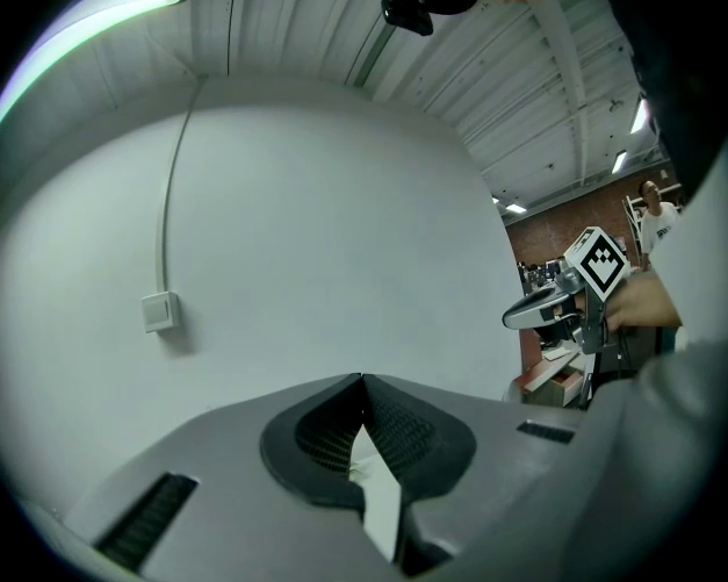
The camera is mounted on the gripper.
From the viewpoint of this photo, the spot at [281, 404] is 68 mm away.
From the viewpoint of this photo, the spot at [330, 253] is 540 mm away.
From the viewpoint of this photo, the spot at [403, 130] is 865 mm away.
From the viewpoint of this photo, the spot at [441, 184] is 896 mm away.
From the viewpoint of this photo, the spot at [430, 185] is 839 mm away.
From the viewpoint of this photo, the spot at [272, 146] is 501 mm away.
